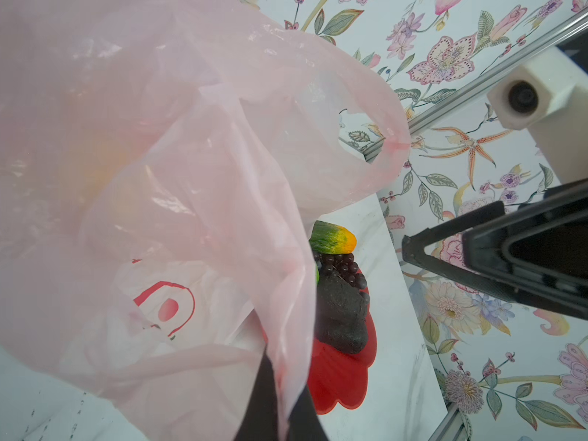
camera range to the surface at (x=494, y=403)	64.0 centimetres
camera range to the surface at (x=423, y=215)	79.9 centimetres
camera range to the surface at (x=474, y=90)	72.6 centimetres
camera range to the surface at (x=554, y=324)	59.0 centimetres
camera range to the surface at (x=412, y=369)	58.5 centimetres
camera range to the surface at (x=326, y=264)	39.7 centimetres
